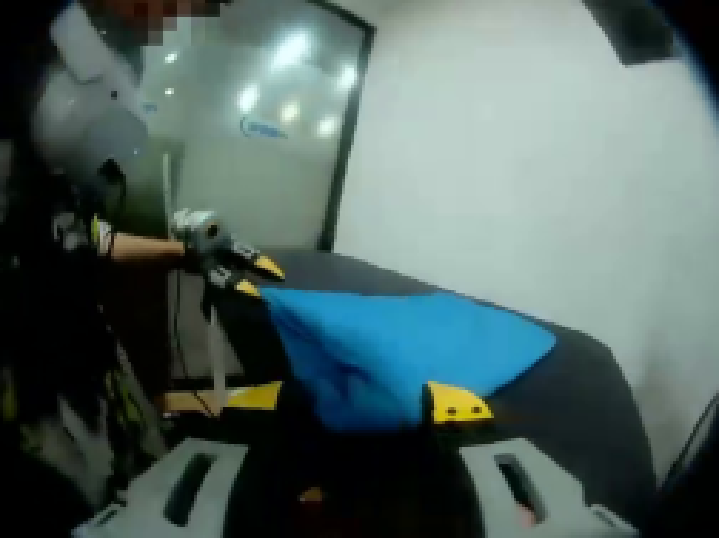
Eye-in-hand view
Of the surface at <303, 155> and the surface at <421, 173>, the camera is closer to the surface at <421, 173>.
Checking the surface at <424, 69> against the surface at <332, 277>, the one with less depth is the surface at <332, 277>.
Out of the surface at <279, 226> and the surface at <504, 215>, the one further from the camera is the surface at <279, 226>.
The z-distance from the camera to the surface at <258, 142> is 952 millimeters.
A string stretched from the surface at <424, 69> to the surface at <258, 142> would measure 837 millimeters.
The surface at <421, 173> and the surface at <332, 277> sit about 575 millimeters from each other.
